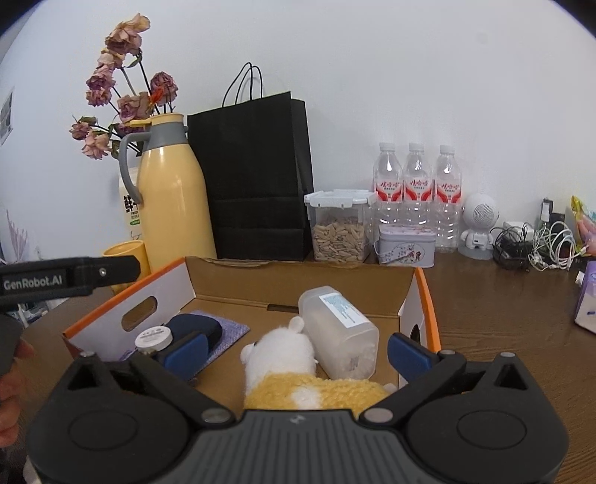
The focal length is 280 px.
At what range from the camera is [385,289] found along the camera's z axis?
315 mm

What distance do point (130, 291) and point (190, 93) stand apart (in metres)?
0.562

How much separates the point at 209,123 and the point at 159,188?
19.3 cm

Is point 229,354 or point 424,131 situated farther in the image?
point 424,131

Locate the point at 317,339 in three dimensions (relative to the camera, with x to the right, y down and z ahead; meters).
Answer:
(0.016, 0.059, 0.227)

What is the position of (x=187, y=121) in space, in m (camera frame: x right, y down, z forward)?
(-0.241, -0.321, 0.505)

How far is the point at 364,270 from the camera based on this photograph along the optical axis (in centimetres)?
31.4

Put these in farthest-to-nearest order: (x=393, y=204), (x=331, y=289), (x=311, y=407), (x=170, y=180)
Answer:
(x=393, y=204)
(x=170, y=180)
(x=331, y=289)
(x=311, y=407)

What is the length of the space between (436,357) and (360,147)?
0.539 m

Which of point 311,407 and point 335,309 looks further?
point 335,309

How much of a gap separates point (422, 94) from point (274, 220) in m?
0.415

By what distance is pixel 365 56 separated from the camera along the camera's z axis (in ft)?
1.473

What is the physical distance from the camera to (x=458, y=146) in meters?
0.475

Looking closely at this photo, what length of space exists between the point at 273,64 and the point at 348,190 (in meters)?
0.347

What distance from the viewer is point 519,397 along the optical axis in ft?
0.165

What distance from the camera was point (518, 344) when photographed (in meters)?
0.240

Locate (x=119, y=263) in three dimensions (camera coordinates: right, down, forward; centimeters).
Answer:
(-11.2, -0.3, 14.7)

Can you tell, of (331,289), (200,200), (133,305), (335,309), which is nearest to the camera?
(335,309)

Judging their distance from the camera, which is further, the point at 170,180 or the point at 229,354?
the point at 170,180

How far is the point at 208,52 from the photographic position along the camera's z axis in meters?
0.517

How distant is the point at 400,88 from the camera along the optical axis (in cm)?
46.1

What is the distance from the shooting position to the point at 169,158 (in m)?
0.413

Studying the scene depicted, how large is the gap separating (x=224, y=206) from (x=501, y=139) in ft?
2.051
